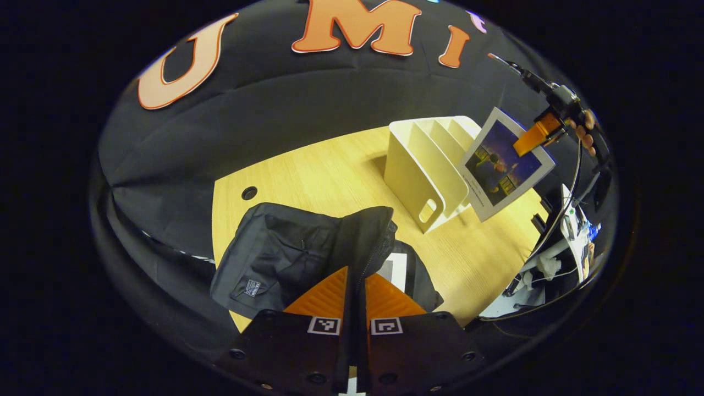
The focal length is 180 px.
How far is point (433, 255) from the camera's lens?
1.209 feet

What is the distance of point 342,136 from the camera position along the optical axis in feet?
2.115

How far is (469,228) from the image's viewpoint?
411 mm

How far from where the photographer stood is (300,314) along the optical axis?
0.072 m

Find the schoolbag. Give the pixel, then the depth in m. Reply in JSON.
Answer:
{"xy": [286, 250], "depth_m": 0.322}

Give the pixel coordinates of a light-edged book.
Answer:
[397,269]

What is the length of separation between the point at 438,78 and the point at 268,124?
0.656m

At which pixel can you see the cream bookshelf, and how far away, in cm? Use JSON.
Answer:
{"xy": [426, 165], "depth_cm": 41.4}

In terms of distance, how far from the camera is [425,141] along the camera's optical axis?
378mm

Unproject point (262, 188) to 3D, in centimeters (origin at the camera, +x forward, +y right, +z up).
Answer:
(48.6, -27.2, 4.6)

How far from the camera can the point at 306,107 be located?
435mm

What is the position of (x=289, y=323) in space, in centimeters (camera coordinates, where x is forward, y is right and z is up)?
(5.8, -2.8, -6.3)

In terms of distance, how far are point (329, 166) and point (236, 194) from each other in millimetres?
318

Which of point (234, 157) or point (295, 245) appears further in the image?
point (234, 157)

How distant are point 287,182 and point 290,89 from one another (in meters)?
0.309

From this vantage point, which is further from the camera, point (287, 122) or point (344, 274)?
point (287, 122)

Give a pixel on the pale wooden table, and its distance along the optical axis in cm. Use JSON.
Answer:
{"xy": [324, 176], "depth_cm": 51.5}

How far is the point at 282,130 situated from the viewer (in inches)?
18.68

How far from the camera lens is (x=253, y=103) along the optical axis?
339 mm

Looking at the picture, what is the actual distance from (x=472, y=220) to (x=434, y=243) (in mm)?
167

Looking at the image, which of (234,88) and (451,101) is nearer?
(234,88)
